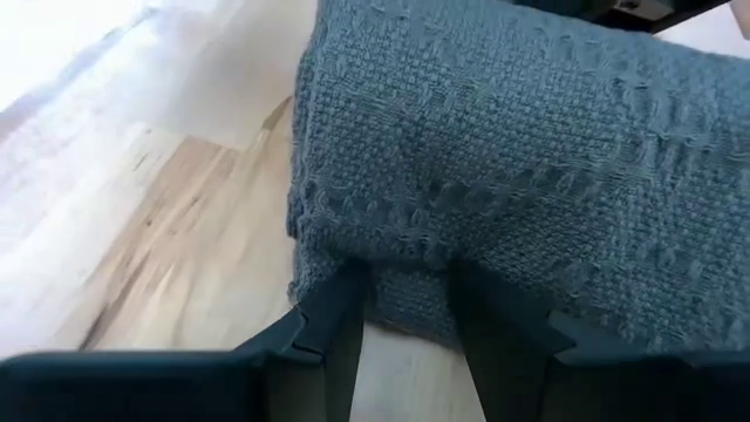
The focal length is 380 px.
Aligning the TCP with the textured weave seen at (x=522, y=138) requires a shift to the right.
